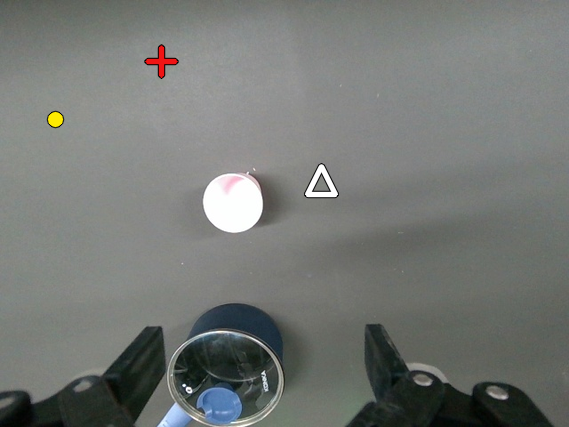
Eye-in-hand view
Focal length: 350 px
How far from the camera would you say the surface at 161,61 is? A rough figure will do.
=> 47 centimeters.
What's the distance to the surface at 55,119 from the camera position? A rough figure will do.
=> 49 centimeters.
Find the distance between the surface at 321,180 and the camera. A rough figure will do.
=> 51 centimeters.
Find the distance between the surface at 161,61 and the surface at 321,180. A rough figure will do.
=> 28 centimeters.
